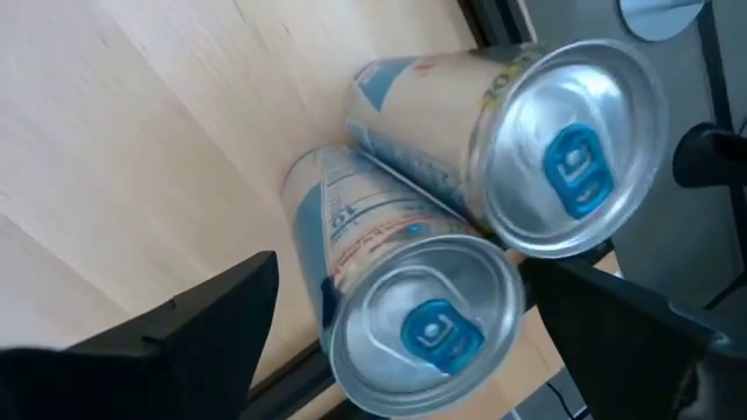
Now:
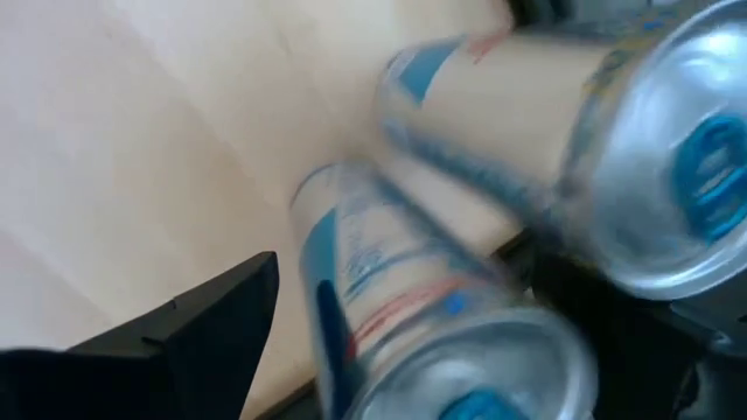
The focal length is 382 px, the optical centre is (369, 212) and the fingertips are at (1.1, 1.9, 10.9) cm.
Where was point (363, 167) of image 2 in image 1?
[340, 149]
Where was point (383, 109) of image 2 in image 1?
[352, 112]
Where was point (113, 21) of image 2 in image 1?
[105, 23]
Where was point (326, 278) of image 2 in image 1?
[314, 233]
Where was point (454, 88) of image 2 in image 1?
[402, 98]
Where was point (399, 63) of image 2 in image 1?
[365, 75]
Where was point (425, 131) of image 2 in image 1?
[381, 131]
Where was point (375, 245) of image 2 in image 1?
[352, 203]
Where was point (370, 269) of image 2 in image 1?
[349, 218]
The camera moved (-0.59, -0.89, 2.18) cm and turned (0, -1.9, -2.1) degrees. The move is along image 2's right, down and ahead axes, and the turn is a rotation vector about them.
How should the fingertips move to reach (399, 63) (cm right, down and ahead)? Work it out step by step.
Match in image 1: (365, 75)
Lens distortion: small
Without the rotation = (365, 75) rotated by (0, 1.9, 2.1) degrees = (383, 75)
Disparity in x = 383 - 399 = -16 px
Pixels from centre = 383 - 369 = 14 px
Depth = (focal length * move right - pixels from centre * move ahead) / disparity = (382 * (-0.59) - 14 * 2.18) / (-16) = (-225.38 - 30.52) / (-16) = -255.9 / (-16) = 16.0 cm
Right of the camera = (x - centre x) * depth / focal length = (399 - 369) * 16.0 / 382 = 1.3 cm
Down from the camera = (y - centre y) * depth / focal length = (63 - 212) * 16.0 / 382 = -6.2 cm
Offset = (right, down, depth) - fingertips = (1.3, -6.2, 16.0) - (1.1, 1.9, 10.9) = (0.2, -8.1, 5.1) cm
Between the fingers? no
